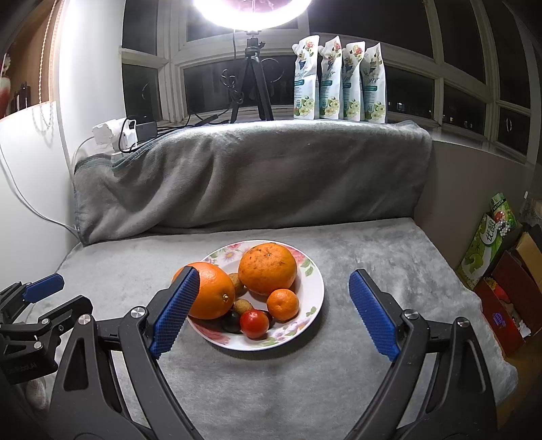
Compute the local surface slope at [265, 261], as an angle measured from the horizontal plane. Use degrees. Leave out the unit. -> 15
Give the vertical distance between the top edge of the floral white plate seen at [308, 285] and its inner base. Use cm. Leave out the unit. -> 3
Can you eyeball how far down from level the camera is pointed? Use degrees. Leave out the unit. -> 32
